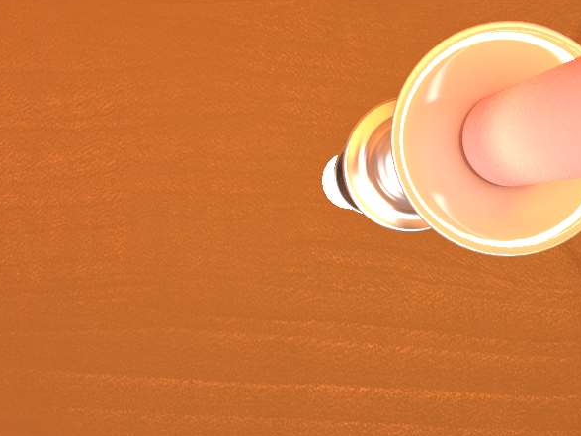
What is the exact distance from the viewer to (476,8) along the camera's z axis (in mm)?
280

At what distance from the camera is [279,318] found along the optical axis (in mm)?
283

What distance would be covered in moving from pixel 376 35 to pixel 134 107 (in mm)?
81

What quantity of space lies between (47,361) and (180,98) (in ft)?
0.31

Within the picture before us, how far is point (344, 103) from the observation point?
28 centimetres

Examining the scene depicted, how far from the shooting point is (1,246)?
28cm

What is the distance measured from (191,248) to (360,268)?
0.05m

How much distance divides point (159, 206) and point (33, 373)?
0.07 meters

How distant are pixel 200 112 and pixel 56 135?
0.05m

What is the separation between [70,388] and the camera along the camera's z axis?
0.93ft

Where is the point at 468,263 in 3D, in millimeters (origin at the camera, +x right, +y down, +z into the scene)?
(57, 15, 282)

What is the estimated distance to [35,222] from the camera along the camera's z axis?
0.93ft

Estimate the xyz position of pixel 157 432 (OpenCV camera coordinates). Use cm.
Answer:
(-4, 7, 28)

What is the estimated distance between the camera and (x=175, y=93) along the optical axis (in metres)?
0.28

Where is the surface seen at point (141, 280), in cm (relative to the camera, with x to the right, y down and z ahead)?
(-5, 2, 28)

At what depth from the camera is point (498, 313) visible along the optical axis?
283 millimetres

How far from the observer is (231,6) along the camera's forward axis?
0.28 meters

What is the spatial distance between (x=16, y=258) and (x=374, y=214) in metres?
0.12
